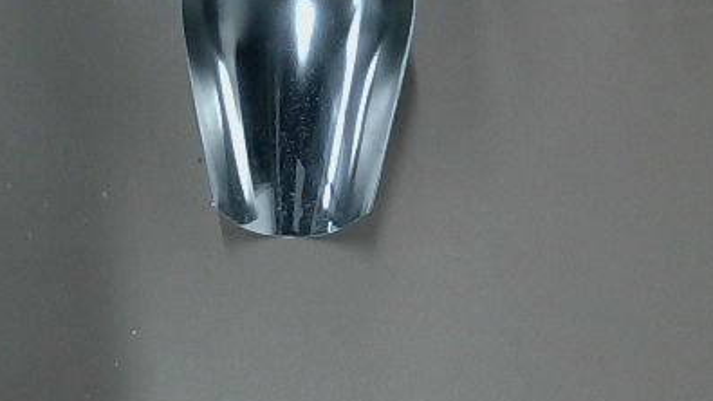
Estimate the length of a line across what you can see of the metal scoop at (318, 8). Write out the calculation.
Physical size ≈ 9.5 cm
Opposite edges: (181, 8), (414, 8)
Size in the image = 414 - 181 = 233 px
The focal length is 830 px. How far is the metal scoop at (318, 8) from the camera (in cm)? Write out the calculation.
Distance = focal length * physical size / size in the image = 830 * 9.5 / 233 = 33.8 cm
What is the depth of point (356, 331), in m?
0.375
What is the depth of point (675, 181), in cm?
37.6
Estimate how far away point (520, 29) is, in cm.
37.8
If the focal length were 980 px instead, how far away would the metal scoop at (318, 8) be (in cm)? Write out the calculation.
Distance = focal length * physical size / size in the image = 980 * 9.5 / 233 = 40.0 cm
